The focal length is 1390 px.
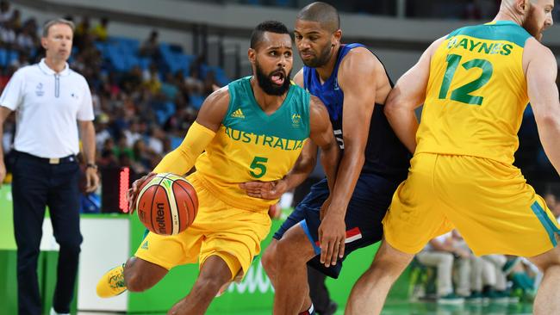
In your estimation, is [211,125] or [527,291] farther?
[527,291]

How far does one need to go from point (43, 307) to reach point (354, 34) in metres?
24.2

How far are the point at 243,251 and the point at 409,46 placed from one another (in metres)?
28.6

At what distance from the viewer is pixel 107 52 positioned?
94.9ft

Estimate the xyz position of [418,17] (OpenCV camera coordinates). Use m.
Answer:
(3.63, -3.67, 36.49)

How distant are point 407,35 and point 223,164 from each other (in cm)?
2825

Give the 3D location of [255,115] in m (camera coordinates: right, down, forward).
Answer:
(-0.14, -0.25, 8.16)

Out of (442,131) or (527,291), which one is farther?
(527,291)

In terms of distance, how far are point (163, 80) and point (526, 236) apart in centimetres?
2429

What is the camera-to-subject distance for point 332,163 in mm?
8052

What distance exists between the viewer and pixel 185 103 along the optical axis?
95.6 ft

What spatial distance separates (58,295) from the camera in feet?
35.2

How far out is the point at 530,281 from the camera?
63.0ft

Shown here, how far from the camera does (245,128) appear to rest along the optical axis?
812 cm

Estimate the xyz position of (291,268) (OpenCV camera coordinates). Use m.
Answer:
(0.07, 0.66, 8.17)

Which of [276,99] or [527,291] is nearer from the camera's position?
[276,99]

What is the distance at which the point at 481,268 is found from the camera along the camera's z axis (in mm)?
18747

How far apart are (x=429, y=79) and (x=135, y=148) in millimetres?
14147

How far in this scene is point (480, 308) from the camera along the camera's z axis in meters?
16.9

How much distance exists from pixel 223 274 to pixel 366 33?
28.3 m

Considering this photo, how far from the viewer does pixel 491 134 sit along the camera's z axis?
7239mm
